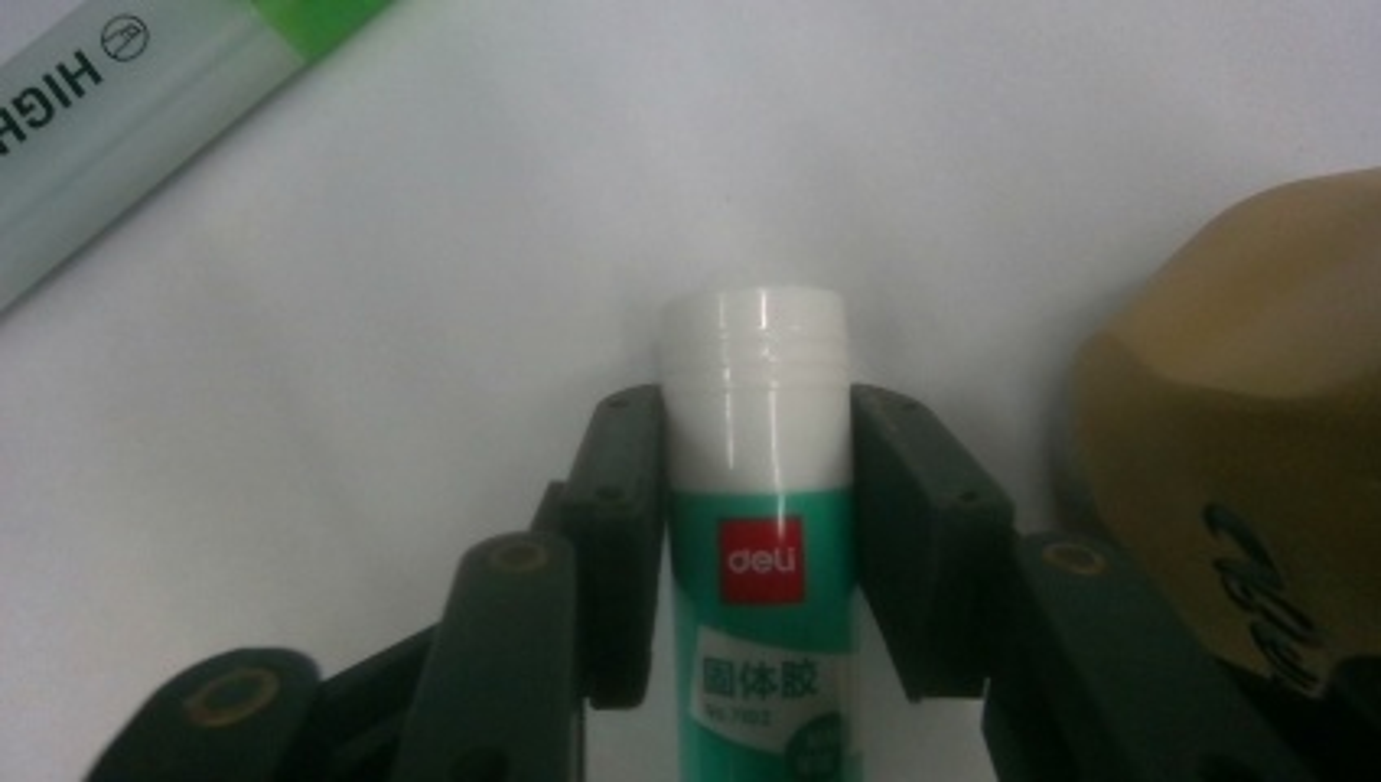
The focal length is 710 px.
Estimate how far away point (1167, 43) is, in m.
0.11
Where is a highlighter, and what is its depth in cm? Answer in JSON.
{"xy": [135, 79], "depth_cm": 10.7}
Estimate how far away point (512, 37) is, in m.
0.12
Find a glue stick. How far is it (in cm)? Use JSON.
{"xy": [754, 350], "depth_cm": 8.5}
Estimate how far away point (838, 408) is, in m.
0.08
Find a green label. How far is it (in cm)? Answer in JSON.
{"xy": [760, 545], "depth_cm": 8.6}
